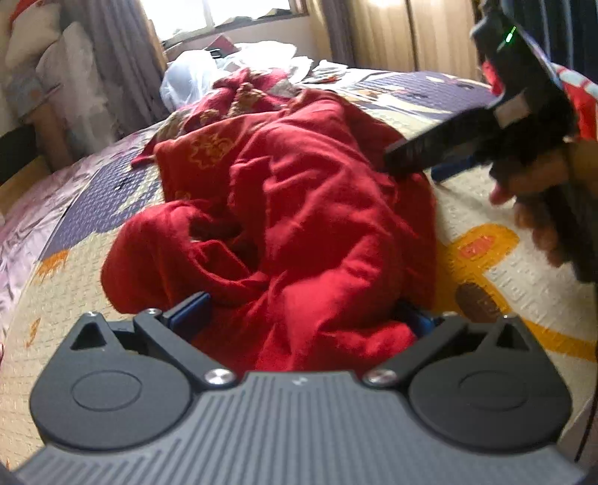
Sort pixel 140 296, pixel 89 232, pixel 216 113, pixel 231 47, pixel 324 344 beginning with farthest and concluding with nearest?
pixel 231 47
pixel 216 113
pixel 89 232
pixel 140 296
pixel 324 344

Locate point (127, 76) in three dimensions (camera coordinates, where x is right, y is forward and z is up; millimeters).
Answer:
(-1050, 1258, 942)

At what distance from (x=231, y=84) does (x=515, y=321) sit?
0.665 m

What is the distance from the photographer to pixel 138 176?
524 mm

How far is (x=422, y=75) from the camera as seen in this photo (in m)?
0.754

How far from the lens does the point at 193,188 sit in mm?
271

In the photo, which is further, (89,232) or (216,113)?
(216,113)

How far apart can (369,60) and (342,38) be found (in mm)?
305

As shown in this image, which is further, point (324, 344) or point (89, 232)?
point (89, 232)

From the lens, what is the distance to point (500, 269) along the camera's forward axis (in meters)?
0.178

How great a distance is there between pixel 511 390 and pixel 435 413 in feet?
0.075

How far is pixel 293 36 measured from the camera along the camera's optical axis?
5.815 ft

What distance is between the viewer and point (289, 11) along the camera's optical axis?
1.695 meters

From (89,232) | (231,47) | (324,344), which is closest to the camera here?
(324,344)

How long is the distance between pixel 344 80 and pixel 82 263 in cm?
116.2

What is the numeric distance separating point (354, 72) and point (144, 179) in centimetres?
110.6

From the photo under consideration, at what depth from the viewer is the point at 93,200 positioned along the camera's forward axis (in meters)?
0.487

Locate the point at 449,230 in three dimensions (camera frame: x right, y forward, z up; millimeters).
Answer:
(136, 227, 0)

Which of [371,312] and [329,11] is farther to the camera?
[329,11]

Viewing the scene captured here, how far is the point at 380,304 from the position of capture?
0.393 feet

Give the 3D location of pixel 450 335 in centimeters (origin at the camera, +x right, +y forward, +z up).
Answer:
(5.0, 7.8, -3.5)

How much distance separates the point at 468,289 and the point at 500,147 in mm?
106

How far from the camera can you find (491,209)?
0.764 feet
